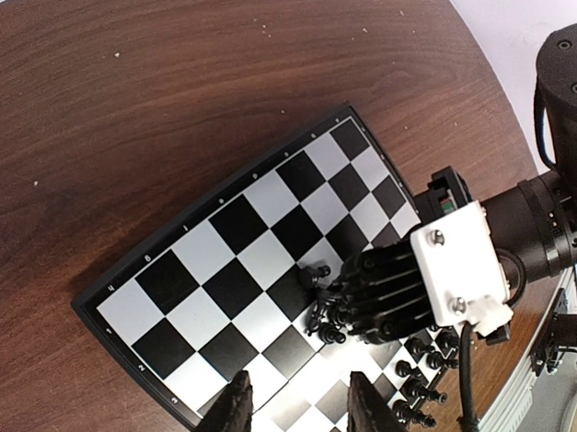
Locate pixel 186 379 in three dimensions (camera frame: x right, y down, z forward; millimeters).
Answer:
(-69, 108, 180)

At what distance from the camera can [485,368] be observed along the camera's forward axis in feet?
1.062

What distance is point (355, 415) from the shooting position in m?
0.074

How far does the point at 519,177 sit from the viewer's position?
0.430m

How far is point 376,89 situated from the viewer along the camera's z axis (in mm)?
313

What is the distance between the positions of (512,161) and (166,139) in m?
0.516

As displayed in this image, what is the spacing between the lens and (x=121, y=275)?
0.176 m

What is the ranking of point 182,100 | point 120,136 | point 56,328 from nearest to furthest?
point 56,328 < point 120,136 < point 182,100

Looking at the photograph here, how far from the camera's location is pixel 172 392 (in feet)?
0.573

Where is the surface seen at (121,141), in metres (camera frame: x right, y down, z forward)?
(-0.124, -0.056, 0.204)

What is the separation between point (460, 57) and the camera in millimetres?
417

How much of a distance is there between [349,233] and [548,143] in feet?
1.641

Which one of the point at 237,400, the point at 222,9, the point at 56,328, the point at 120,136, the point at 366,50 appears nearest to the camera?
the point at 237,400

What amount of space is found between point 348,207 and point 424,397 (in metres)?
0.191

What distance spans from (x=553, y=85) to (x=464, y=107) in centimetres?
36.6

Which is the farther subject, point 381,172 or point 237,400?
point 381,172

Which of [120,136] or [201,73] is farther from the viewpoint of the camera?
[201,73]

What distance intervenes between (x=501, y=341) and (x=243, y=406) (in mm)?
136

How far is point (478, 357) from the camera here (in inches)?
12.55

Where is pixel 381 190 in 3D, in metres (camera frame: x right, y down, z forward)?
(0.083, -0.023, 0.268)

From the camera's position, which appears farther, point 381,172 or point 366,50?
point 366,50

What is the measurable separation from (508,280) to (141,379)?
0.740 ft

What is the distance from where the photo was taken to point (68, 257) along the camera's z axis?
17.7cm
